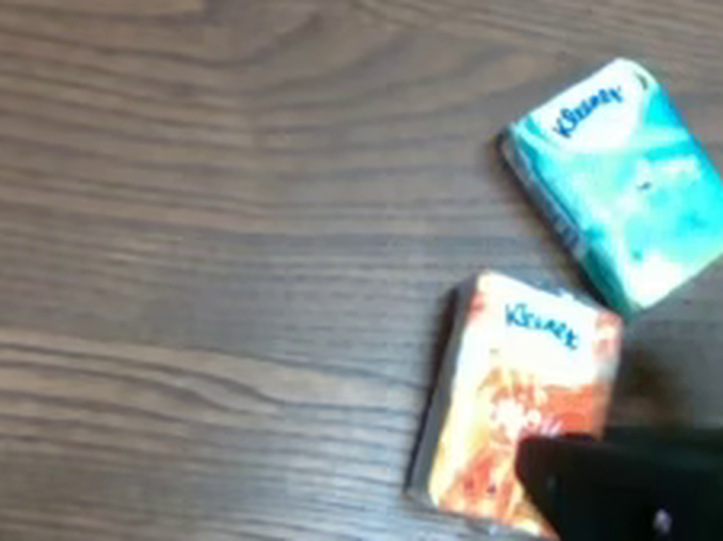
how wide is the teal tissue pack, more than 3 cm? Answer yes or no.
yes
